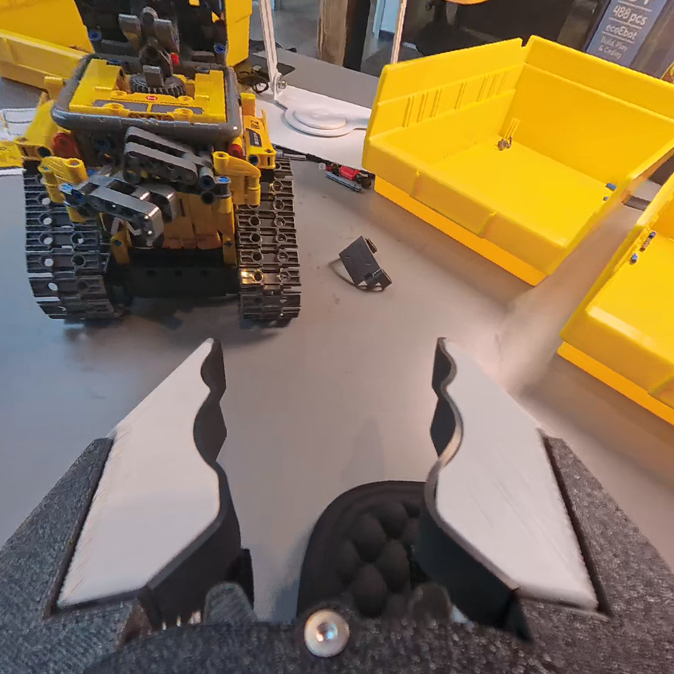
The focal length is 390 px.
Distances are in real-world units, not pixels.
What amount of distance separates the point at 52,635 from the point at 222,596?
0.076 ft

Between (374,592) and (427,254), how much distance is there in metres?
0.28

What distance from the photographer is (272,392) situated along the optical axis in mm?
240

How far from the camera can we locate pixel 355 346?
0.28 metres

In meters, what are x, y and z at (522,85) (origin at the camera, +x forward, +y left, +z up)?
(0.528, -0.229, 0.302)

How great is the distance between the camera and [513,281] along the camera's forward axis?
352 mm

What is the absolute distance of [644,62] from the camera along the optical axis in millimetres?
502

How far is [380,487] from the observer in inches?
7.49

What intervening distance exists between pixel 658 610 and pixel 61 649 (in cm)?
8.5

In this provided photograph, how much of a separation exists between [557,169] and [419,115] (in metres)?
0.21

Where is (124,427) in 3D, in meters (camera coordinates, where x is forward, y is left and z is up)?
(0.089, 0.049, -0.022)

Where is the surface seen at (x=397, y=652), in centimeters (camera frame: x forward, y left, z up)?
(4.5, -0.8, -4.0)

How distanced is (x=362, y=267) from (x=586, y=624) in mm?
280

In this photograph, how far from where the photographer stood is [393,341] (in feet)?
0.93

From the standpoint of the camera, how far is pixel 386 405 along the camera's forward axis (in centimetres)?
24.4

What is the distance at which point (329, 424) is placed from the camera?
0.23m

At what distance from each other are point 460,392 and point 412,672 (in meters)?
0.07

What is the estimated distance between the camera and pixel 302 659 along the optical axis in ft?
0.15
